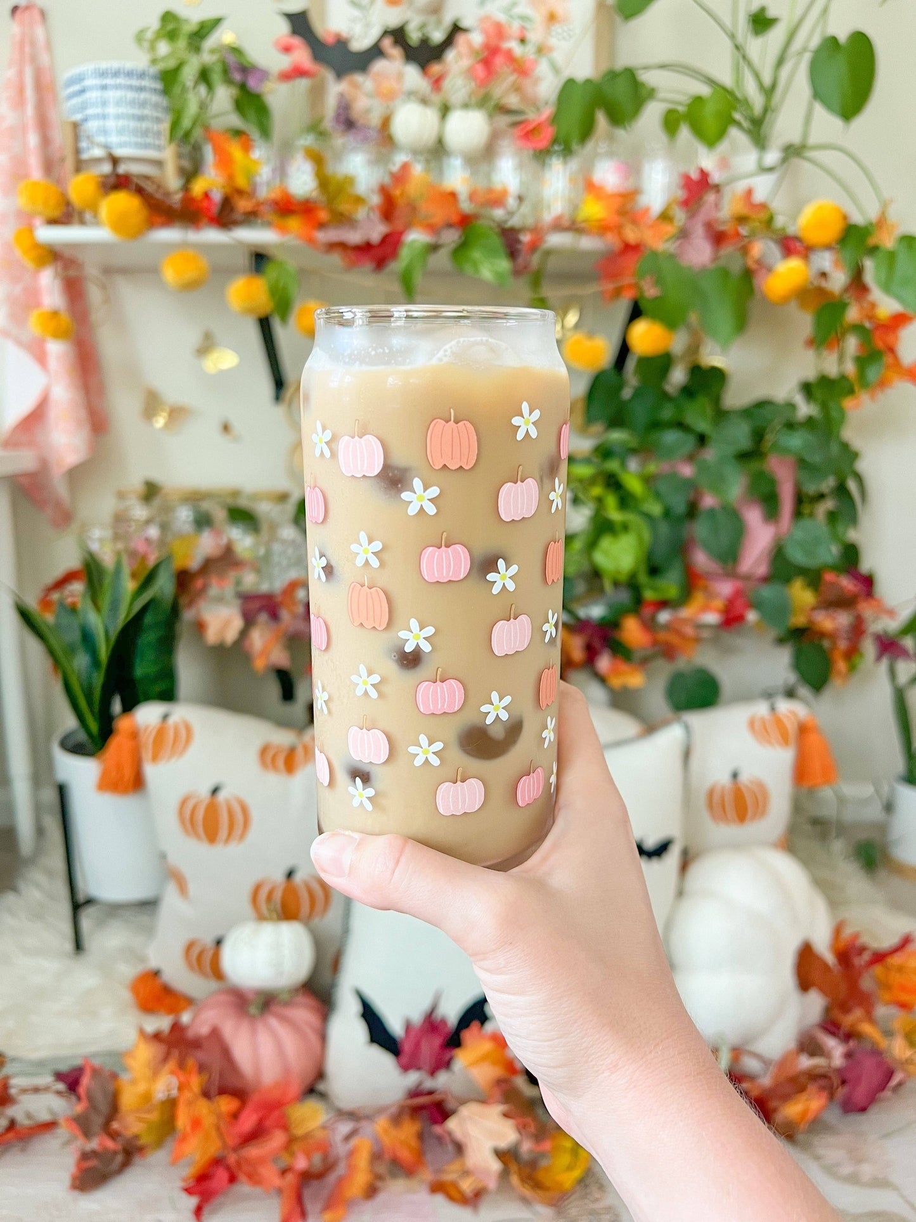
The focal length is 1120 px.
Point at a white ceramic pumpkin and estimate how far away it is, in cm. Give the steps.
Position in the image: (748, 947)
Endpoints: (743, 850), (750, 1050)
Size in pixels = √((750 − 743)² + (1050 − 850)²) = 200 px
True size ≈ 25.6 cm
Depth = focal length × true size / size in pixels = 1120 × 25.6 / 200 = 143.4 cm
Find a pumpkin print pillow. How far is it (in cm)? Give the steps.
Position in the image: (231, 836)
Endpoints: (212, 709), (221, 980)
Size in pixels = √((221 − 212)² + (980 − 709)²) = 271 px
True size ≈ 37.8 cm
Depth = focal length × true size / size in pixels = 1120 × 37.8 / 271 = 156.2 cm
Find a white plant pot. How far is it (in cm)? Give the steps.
Position in the image: (108, 832)
Endpoints: (61, 735), (141, 902)
Size in pixels = √((141 − 61)² + (902 − 735)²) = 185 px
True size ≈ 29.2 cm
Depth = focal length × true size / size in pixels = 1120 × 29.2 / 185 = 176.8 cm
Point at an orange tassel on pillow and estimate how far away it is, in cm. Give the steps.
Position in the image: (121, 758)
Endpoints: (116, 792), (127, 713)
Size in pixels = √((127 − 116)² + (792 − 713)²) = 80 px
True size ≈ 11.7 cm
Depth = focal length × true size / size in pixels = 1120 × 11.7 / 80 = 163.8 cm
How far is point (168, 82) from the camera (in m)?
1.689
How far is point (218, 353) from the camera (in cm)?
203.3
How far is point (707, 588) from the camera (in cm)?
191.5
